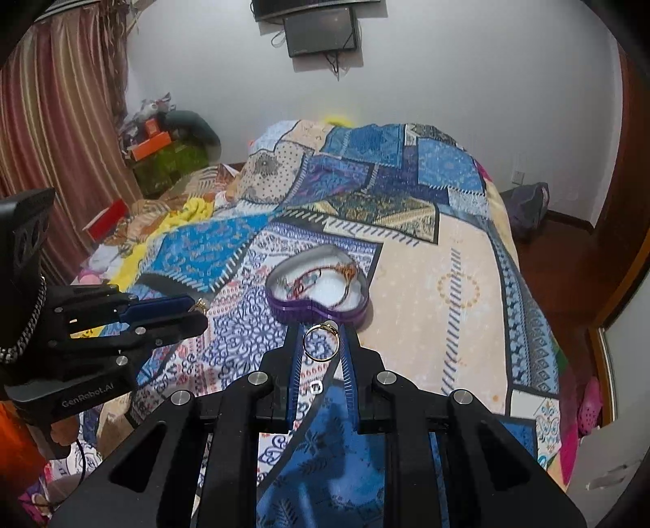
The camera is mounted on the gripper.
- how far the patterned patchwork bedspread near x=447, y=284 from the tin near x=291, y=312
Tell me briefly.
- The distance is about 0.180 m.
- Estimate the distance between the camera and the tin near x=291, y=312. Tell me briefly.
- The tin near x=291, y=312 sits about 0.233 m away.
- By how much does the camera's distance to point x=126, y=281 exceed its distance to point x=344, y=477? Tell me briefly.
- Close to 0.338 m.
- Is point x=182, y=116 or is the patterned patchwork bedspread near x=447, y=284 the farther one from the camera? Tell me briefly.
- Point x=182, y=116.
